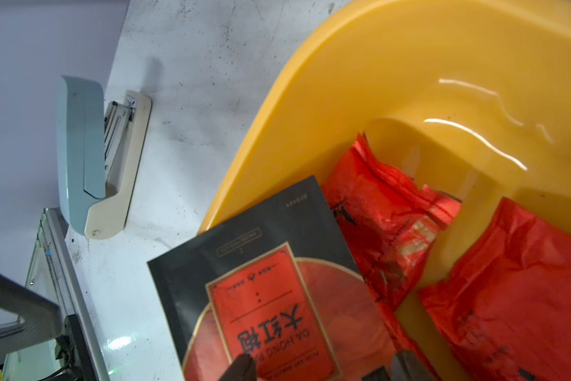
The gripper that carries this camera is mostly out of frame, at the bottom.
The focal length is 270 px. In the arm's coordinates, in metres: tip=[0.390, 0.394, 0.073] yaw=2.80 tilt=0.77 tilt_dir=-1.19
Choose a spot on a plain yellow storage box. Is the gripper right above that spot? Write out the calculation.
Plain yellow storage box: pixel (502, 89)
Spot straight below the gripper: (325, 365)
Error right in the picture ≈ 0.057 m
Error up in the picture ≈ 0.086 m
Picture right, in the arm's axes = (cos(yaw), sin(yaw)) = (cos(2.80), sin(2.80)) = (-0.942, 0.335)
Picture up, in the arm's axes = (-sin(yaw), cos(yaw)) = (-0.335, -0.942)
Move = error right × picture right + error up × picture up = 0.057 × (-0.942, 0.335) + 0.086 × (-0.335, -0.942) = (-0.083, -0.062) m
New position = tip + move = (0.390, 0.394) + (-0.083, -0.062) = (0.307, 0.332) m
Length of the move = √((-0.083)² + (-0.062)²) = 0.104 m
Lined up (within 0.02 m)? 0.104 ≥ 0.02, so no
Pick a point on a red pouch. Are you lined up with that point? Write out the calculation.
Red pouch: pixel (552, 319)
Spot straight below the gripper: (325, 365)
Error right in the picture ≈ 0.068 m
Error up in the picture ≈ 0.019 m
Picture right, in the arm's axes = (cos(yaw), sin(yaw)) = (cos(2.80), sin(2.80)) = (-0.942, 0.335)
Picture up, in the arm's axes = (-sin(yaw), cos(yaw)) = (-0.335, -0.942)
Move = error right × picture right + error up × picture up = 0.068 × (-0.942, 0.335) + 0.019 × (-0.335, -0.942) = (-0.070, 0.005) m
New position = tip + move = (0.390, 0.394) + (-0.070, 0.005) = (0.320, 0.399) m
Length of the move = √((-0.070)² + 0.005²) = 0.070 m
Lined up (within 0.02 m)? 0.070 ≥ 0.02, so no
